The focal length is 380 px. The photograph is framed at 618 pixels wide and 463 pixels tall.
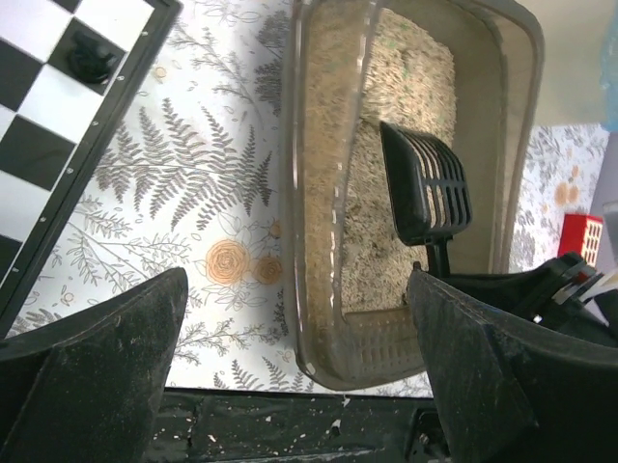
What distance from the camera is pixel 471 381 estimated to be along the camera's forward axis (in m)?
0.095

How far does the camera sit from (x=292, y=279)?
295 millimetres

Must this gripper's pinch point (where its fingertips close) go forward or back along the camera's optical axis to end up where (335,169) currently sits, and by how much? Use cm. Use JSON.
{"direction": "forward", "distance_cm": 12.1}

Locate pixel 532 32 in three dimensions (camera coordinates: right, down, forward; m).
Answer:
(0.202, -0.177, 0.327)

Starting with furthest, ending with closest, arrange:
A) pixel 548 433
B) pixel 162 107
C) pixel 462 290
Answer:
pixel 462 290 → pixel 162 107 → pixel 548 433

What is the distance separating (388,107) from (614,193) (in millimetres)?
585

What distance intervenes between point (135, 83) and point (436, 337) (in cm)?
25.0

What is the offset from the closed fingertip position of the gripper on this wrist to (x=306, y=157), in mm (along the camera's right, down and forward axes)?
(5, -75, 130)

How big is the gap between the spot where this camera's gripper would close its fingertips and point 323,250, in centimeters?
13.6

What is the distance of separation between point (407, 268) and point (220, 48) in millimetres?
300

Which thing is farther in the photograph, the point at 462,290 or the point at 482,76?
the point at 482,76

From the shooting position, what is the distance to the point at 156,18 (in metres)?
0.259

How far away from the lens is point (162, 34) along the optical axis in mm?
263

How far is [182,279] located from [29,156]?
6.41 inches

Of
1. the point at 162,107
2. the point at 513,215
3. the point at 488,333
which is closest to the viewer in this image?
the point at 488,333

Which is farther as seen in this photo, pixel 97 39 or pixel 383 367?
pixel 383 367

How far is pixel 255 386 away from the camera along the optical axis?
35.9 centimetres

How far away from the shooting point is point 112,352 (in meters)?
0.092

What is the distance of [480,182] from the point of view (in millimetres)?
417

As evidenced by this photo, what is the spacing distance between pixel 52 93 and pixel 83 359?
0.222 m

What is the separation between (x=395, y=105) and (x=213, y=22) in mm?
184

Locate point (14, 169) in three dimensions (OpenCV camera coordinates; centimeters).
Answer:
(-17.6, -4.1, 23.0)

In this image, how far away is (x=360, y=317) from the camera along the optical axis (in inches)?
12.31

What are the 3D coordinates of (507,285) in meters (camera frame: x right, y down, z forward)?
(0.150, 0.036, 0.274)

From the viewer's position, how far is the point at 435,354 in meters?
0.121

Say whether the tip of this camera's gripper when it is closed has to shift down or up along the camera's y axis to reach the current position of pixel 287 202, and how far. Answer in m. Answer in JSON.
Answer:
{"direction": "up", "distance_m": 0.043}

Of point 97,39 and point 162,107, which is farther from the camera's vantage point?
point 162,107
